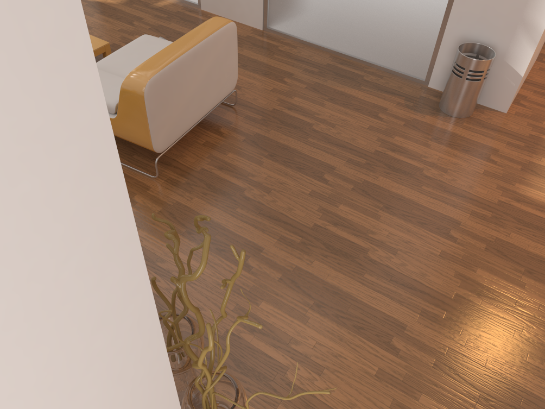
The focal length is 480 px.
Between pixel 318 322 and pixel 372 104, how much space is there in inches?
74.8

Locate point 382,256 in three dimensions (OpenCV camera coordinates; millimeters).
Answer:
(579, 270, 2520)

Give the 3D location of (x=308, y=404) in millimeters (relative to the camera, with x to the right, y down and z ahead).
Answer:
(145, 814, 1958)

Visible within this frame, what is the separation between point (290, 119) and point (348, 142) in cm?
45

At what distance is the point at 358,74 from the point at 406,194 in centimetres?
138

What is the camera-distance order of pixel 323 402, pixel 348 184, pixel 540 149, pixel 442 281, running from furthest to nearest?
1. pixel 540 149
2. pixel 348 184
3. pixel 442 281
4. pixel 323 402

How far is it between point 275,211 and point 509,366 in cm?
137

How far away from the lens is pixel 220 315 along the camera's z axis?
224cm

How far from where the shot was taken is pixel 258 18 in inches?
167

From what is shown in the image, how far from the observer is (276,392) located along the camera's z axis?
1.99 meters

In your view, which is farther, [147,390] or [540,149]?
[540,149]

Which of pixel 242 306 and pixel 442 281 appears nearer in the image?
pixel 242 306

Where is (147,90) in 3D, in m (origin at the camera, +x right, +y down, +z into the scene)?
(-0.64, -0.58, 2.45)

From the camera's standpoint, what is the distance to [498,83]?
134 inches

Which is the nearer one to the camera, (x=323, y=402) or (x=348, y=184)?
(x=323, y=402)

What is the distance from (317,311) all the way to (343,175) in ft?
3.26

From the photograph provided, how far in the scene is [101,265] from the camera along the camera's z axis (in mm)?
637

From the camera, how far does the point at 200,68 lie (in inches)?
110

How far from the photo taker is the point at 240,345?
7.00ft

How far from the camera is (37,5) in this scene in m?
0.41

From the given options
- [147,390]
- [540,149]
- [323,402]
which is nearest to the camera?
[147,390]

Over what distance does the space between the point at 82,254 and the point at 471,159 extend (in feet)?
9.72

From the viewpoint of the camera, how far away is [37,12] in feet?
1.36
